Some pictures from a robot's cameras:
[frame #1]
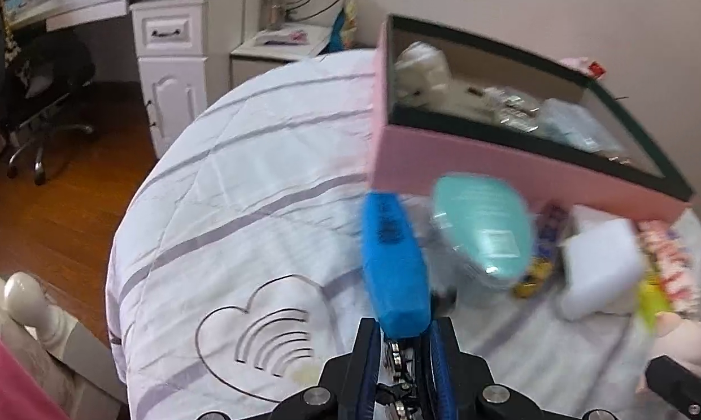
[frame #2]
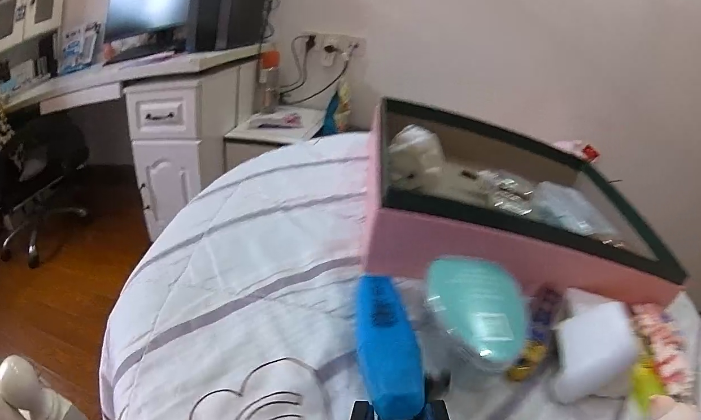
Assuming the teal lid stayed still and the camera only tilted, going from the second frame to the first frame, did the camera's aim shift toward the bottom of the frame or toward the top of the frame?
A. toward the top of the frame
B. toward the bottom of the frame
B
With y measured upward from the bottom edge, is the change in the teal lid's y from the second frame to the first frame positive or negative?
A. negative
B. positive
B
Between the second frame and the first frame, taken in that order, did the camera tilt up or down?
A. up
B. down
B
